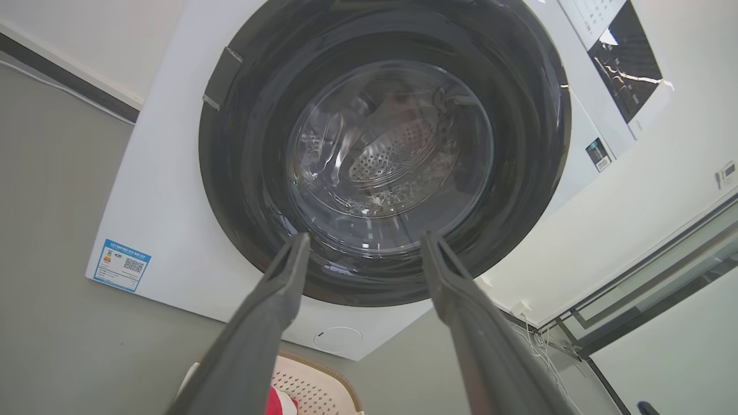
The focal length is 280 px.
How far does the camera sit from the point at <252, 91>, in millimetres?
301 mm
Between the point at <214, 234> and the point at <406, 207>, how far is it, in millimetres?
311 mm
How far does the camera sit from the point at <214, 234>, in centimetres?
43.4 cm
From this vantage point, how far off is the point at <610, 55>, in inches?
14.4 in
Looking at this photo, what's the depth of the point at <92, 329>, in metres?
0.433 m
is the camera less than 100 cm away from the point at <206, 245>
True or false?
true
